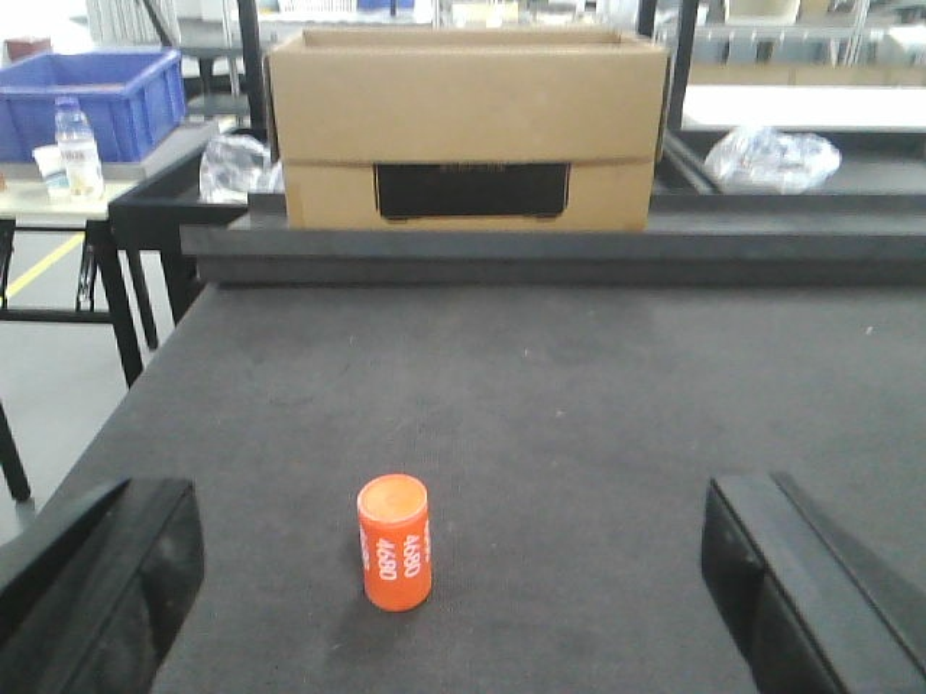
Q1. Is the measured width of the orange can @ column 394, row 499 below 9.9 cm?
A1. Yes

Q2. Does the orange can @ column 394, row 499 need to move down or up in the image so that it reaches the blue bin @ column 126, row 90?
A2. up

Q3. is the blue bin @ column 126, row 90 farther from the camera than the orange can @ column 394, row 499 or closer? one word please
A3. farther

